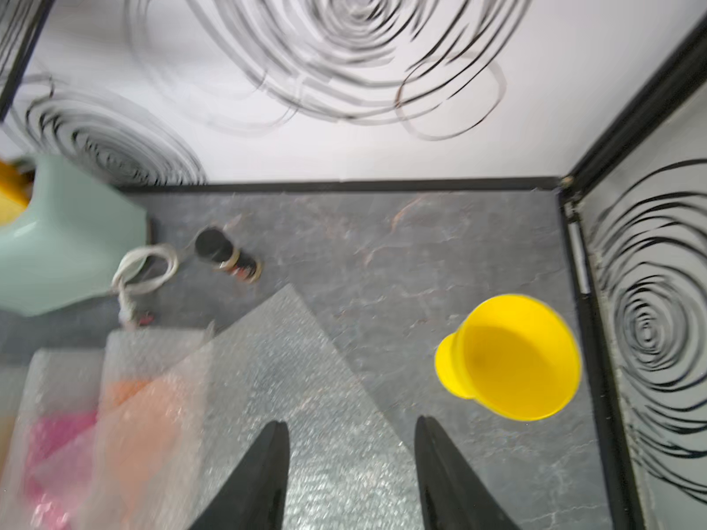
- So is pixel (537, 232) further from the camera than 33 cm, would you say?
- yes
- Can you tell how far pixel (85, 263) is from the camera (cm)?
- About 40.4 cm.
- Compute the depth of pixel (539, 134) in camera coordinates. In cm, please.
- About 38.9 cm from the camera.
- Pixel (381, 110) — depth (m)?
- Pixel (381, 110) sits about 0.385 m away.
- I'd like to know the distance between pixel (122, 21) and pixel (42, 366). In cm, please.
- 37.4 cm
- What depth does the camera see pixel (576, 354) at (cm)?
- 21.3 cm.
